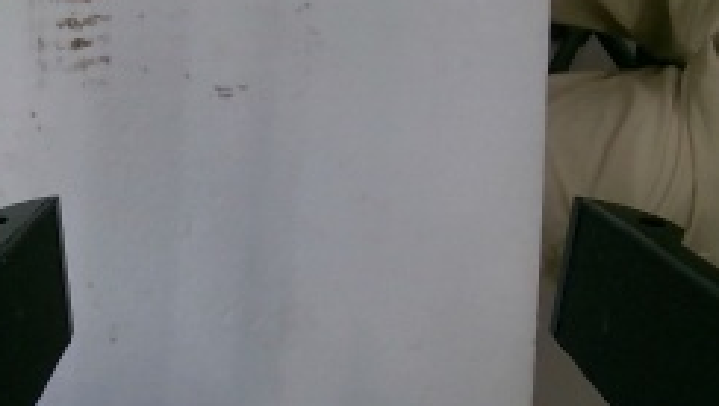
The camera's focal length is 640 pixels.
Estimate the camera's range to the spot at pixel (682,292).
8.6 cm
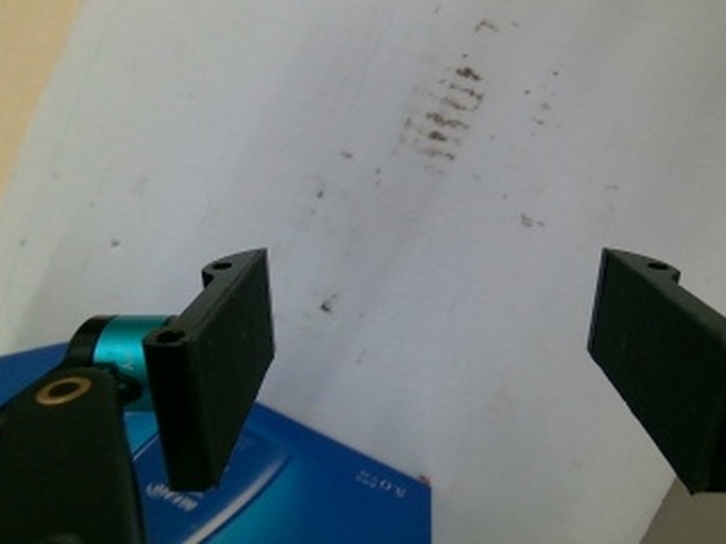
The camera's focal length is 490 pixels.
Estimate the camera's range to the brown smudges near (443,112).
32.2 cm
